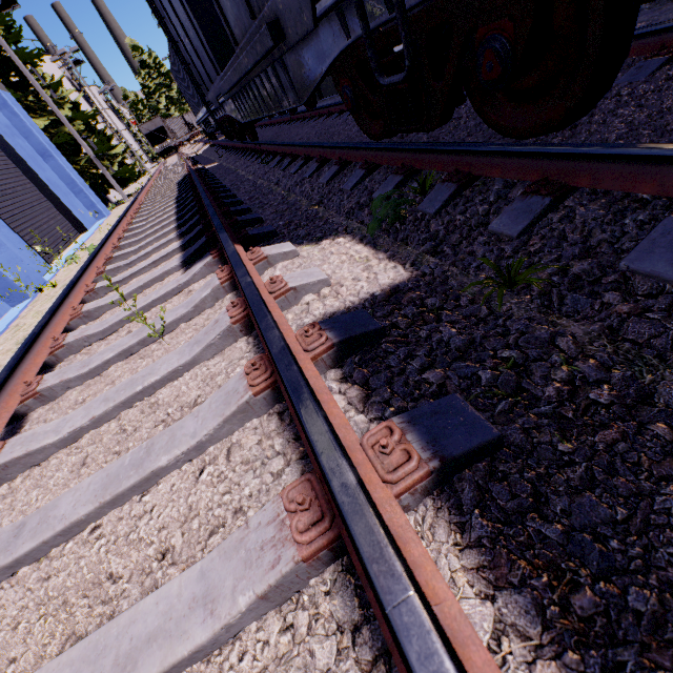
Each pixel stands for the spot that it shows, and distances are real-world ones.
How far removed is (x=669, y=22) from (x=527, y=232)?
267cm

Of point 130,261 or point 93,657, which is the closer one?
point 93,657

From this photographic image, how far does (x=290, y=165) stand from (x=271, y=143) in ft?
6.94

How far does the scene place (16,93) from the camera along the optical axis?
15391mm

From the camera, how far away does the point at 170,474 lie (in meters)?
1.59

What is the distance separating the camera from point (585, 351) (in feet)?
4.36

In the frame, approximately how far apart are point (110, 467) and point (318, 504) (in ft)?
4.17

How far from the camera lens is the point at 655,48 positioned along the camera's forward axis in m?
2.87

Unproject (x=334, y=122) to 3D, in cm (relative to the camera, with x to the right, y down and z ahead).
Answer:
(-4, -493, 775)

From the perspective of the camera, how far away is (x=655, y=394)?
3.64 ft

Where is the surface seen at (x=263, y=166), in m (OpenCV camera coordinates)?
(-1.65, -3.84, 7.60)

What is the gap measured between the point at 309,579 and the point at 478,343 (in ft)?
3.71

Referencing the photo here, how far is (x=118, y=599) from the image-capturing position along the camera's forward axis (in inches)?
49.1

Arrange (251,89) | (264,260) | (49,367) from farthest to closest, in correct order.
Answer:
1. (251,89)
2. (49,367)
3. (264,260)

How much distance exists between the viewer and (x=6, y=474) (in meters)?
2.09

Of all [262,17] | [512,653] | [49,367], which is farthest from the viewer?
[262,17]

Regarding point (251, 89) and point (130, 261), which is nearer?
point (130, 261)

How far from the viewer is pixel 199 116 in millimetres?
18094

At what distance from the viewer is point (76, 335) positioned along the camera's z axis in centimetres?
332

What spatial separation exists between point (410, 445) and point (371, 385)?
1.56 feet

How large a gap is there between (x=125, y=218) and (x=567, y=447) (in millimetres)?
10352

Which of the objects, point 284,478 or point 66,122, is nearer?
point 284,478

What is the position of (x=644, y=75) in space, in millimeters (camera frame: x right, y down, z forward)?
(2485, -2111, 2719)
